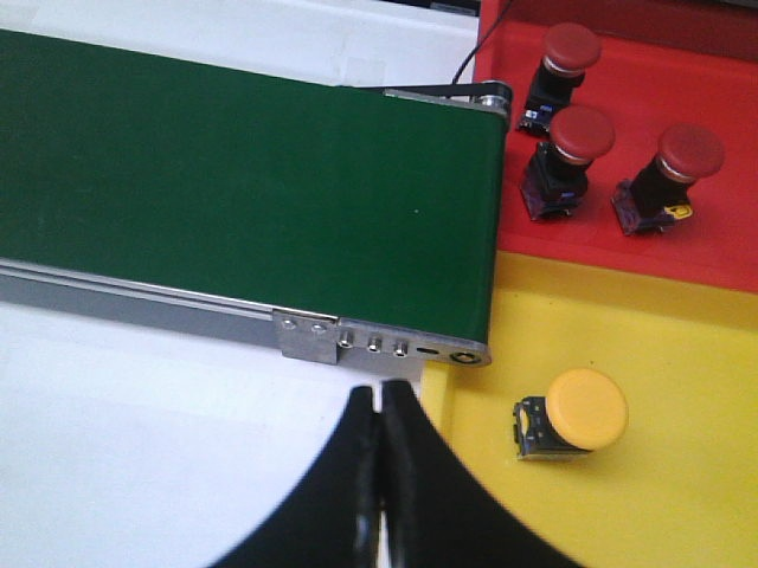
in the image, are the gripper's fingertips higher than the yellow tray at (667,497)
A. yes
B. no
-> A.
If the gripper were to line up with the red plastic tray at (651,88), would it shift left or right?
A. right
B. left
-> A.
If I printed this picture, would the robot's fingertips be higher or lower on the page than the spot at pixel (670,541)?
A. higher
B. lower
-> A.
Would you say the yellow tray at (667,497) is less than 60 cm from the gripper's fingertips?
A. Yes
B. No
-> A.
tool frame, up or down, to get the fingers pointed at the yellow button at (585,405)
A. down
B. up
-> A.
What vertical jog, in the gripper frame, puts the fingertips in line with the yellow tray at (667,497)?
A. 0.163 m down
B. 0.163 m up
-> A.
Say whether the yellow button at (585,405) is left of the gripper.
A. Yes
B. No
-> B.
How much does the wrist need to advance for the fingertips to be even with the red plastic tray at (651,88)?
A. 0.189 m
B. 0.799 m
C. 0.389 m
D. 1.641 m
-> C.
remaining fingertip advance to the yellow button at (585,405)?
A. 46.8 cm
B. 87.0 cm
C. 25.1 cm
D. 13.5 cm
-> D.
